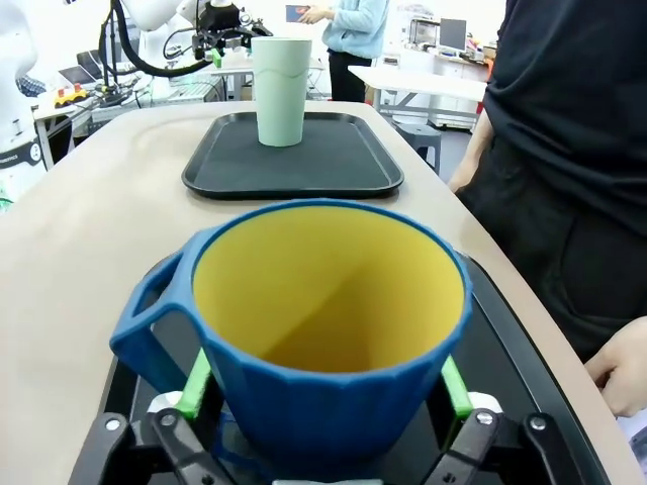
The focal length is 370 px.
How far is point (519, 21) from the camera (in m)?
0.300
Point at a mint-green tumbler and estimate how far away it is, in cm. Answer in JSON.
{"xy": [281, 60], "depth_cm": 44.0}
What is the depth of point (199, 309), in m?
0.091
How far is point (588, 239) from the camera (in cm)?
28.9
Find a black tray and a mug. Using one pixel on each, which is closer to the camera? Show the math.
Black tray: pixel (340, 161), depth ≈ 48.5 cm
Mug: pixel (327, 307), depth ≈ 14.5 cm
Compare the depths: 14.5 < 48.5
Closer to the camera: mug
